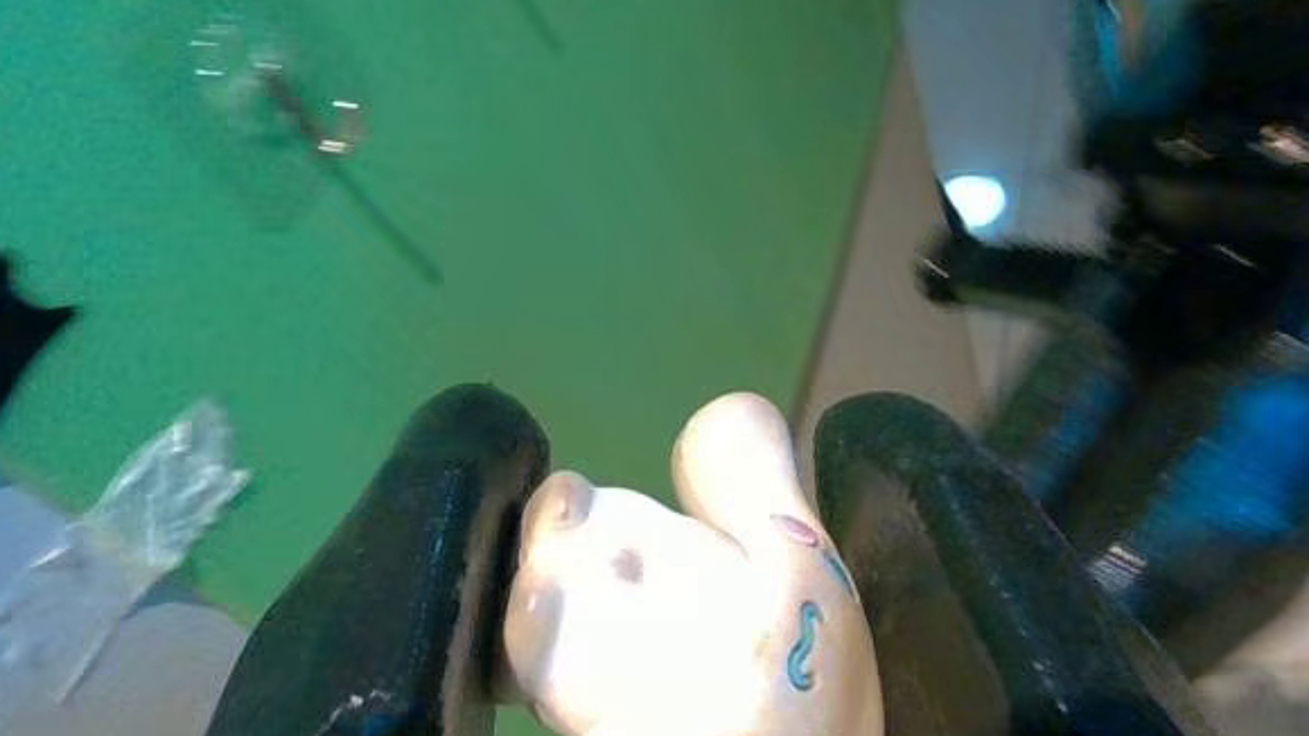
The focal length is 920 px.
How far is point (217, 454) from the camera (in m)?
0.221
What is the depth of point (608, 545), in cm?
8.0
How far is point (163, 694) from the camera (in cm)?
21.6
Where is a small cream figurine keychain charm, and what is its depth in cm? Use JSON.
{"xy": [691, 644], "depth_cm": 7.4}
